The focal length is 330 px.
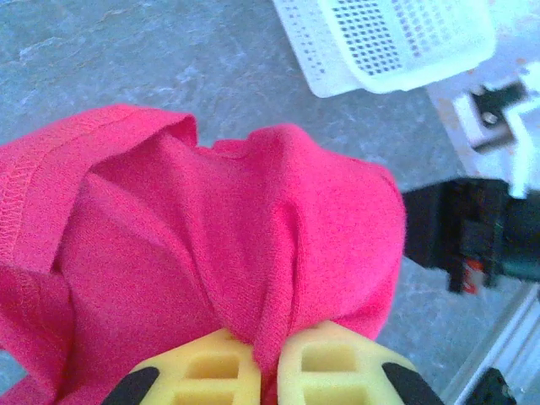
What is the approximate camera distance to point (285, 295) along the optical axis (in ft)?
0.229

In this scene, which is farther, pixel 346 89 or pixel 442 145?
pixel 442 145

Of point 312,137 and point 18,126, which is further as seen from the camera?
point 312,137

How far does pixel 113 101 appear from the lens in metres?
0.306

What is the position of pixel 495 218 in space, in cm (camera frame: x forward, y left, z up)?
(17.6, -12.3, -0.8)

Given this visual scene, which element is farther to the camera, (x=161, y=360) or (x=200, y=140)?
(x=200, y=140)

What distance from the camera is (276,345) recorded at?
6.8 cm

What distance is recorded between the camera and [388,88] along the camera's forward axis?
12.39 inches

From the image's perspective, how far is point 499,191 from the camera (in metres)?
0.177

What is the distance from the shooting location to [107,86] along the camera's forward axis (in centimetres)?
30.6

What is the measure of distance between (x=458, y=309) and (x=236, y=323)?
1.611 feet

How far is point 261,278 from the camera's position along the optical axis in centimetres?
7.4

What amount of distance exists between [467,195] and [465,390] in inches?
14.79

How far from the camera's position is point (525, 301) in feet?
1.735

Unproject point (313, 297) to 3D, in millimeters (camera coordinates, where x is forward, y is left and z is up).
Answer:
(73, -10, -21)

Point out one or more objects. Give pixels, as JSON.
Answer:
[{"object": "stitched hem", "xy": [51, 159]}, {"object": "red cloth", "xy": [254, 254]}]

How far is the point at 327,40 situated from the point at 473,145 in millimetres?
178

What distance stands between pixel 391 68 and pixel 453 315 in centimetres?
35.7
